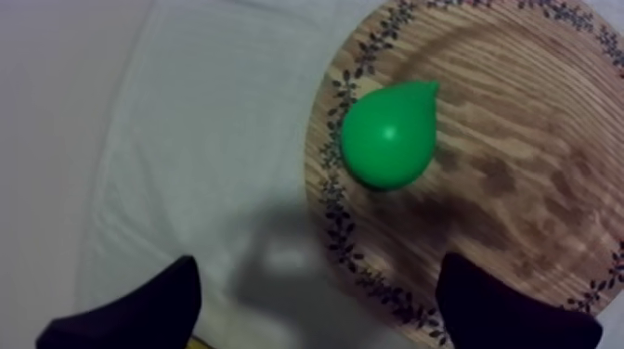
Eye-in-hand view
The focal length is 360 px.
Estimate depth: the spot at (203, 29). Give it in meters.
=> 0.384m
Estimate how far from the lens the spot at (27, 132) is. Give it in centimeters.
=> 27.3cm
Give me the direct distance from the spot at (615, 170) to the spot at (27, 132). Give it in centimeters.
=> 55.4cm
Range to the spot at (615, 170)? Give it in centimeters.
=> 23.3cm
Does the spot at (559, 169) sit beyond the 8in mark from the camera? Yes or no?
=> yes
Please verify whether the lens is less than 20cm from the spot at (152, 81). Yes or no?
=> no
